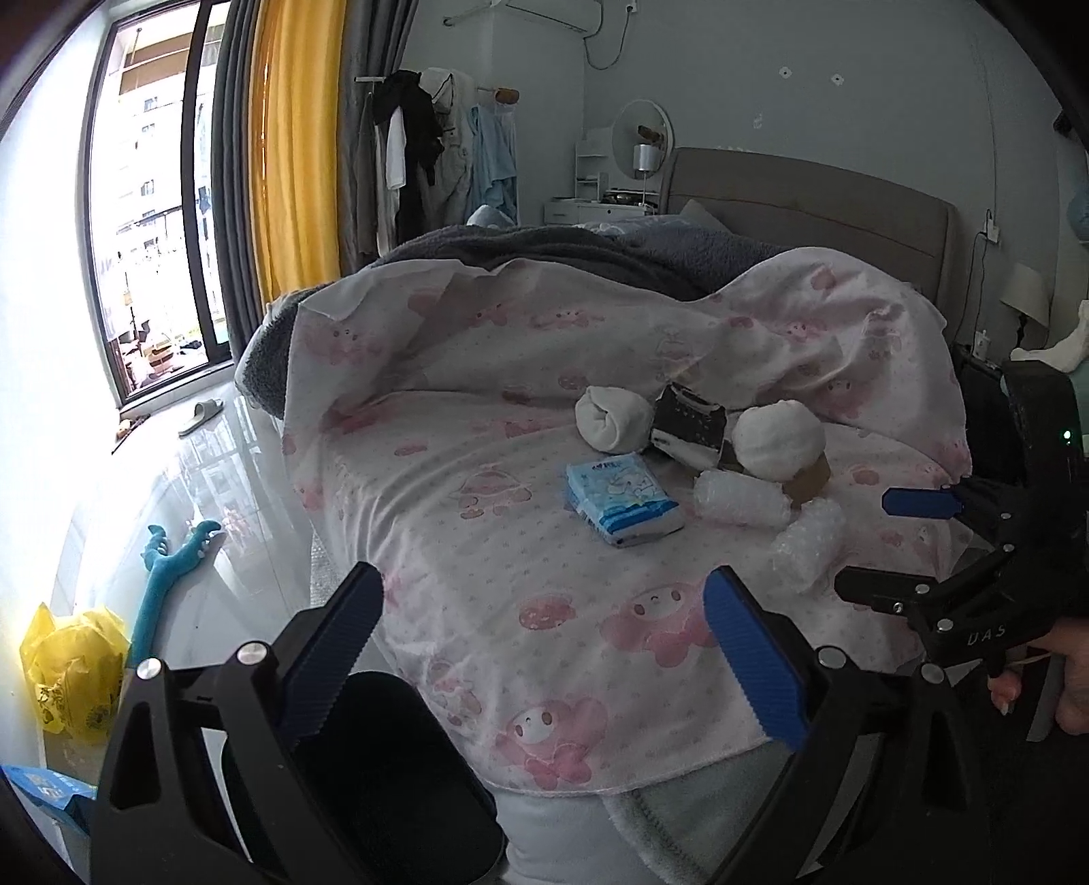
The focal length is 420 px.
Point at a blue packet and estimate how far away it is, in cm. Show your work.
Position in the image: (618, 495)
Opposite edges: (574, 510), (664, 492)
Apparent size = sqrt((664 - 574)**2 + (510 - 492)**2) = 92 px
Actual size ~ 5.7 cm
Depth = focal length * actual size / apparent size = 420 * 5.7 / 92 = 26.0 cm
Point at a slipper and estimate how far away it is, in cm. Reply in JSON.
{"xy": [205, 410], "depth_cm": 130.5}
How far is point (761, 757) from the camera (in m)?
0.131
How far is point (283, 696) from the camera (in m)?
0.063
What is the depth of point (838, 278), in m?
0.337
